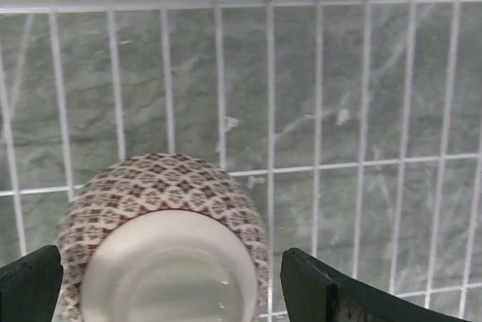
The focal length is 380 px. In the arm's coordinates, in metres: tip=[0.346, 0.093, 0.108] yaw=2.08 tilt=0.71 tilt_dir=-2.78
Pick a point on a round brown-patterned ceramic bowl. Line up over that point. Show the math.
Round brown-patterned ceramic bowl: pixel (161, 241)
Where the gripper would land: (177, 252)
Gap right in the image ≈ -0.006 m
Gap up in the image ≈ 0.006 m
Image right, in the arm's axes = (cos(yaw), sin(yaw)) = (cos(2.08), sin(2.08)) = (-0.487, 0.873)
Image up, in the arm's axes = (-sin(yaw), cos(yaw)) = (-0.873, -0.487)
Move = gap right · image right + gap up · image up = -0.006 · (-0.487, 0.873) + 0.006 · (-0.873, -0.487) = (-0.002, -0.008) m
Goal = tip + move = (0.346, 0.093) + (-0.002, -0.008) = (0.344, 0.085) m
Length of the move = √((-0.002)² + (-0.008)²) = 0.008 m
Lined up before the move (within 0.02 m)? 0.008 < 0.02, so yes
